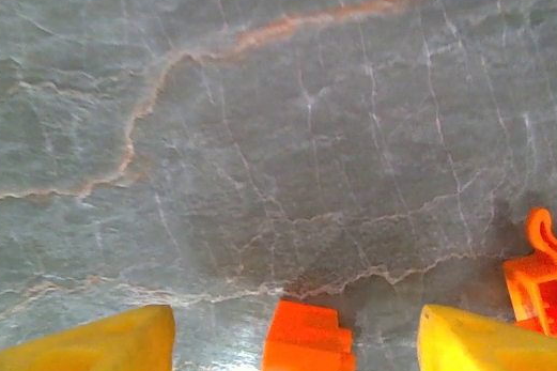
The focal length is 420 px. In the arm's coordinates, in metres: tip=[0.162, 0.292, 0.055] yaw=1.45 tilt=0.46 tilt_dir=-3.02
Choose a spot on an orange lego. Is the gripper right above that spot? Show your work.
Orange lego: pixel (309, 361)
Spot straight below the gripper: (312, 277)
Offset right in the picture ~ 0.002 m
Offset up in the picture ~ -0.012 m
Picture right, in the arm's axes = (cos(yaw), sin(yaw)) = (cos(1.45), sin(1.45)) = (0.121, 0.993)
Picture up, in the arm's axes = (-sin(yaw), cos(yaw)) = (-0.993, 0.121)
Move = offset right * picture right + offset up * picture up = 0.002 * (0.121, 0.993) + (-0.012) * (-0.993, 0.121) = (0.012, 0.001) m
Goal = tip + move = (0.162, 0.292) + (0.012, 0.001) = (0.174, 0.293) m
Length of the move = sqrt(0.012**2 + 0.001**2) = 0.012 m
Lined up (within 0.02 m)? 0.012 < 0.02, so yes
